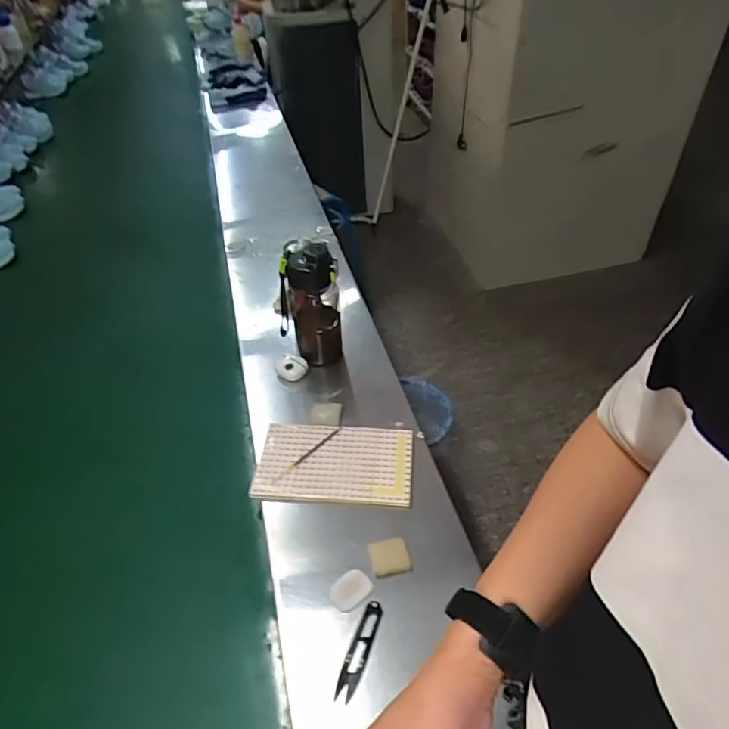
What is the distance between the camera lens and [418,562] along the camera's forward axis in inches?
25.09

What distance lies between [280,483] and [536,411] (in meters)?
1.300

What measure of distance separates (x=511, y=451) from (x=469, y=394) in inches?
10.17

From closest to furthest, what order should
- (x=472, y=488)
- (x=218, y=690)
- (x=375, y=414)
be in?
(x=218, y=690) < (x=375, y=414) < (x=472, y=488)

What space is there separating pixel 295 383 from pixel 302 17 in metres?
1.736

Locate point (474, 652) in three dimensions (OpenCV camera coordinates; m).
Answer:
(0.068, 0.178, 0.330)

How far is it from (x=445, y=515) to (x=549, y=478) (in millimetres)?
321

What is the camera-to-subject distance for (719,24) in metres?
1.693

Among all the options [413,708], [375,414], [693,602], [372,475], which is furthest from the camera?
[375,414]

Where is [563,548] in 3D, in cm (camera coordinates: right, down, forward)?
(13.0, 12.0, 34.9)

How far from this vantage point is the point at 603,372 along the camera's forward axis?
1.893 m

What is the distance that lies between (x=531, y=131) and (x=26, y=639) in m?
1.833

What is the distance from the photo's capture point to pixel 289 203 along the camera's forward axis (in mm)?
1338

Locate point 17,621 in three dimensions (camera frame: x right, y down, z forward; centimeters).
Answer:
(-46.5, 34.4, 71.7)

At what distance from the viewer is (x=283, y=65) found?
2.173 m

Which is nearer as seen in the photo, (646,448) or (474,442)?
(646,448)

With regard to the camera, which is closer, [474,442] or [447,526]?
[447,526]

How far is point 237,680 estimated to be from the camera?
0.609m

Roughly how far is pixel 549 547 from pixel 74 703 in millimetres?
671

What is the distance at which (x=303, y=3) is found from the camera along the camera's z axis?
1924 millimetres

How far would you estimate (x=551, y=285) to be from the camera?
90.48 inches

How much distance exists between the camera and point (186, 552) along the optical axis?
776 mm
